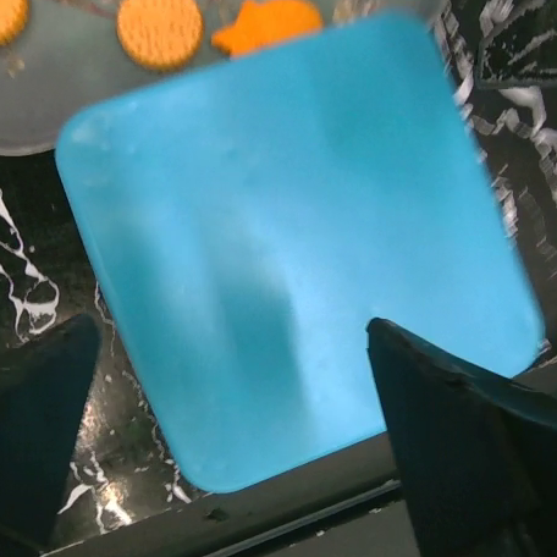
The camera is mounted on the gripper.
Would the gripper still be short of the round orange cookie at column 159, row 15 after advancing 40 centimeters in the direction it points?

No

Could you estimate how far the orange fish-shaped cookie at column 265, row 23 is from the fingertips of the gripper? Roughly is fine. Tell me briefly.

Looks like 19 centimeters.

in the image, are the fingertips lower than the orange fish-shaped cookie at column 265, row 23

Yes.

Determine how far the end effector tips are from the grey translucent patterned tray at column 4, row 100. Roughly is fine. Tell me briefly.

I estimate 20 centimeters.

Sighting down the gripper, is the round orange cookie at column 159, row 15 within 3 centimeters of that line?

No

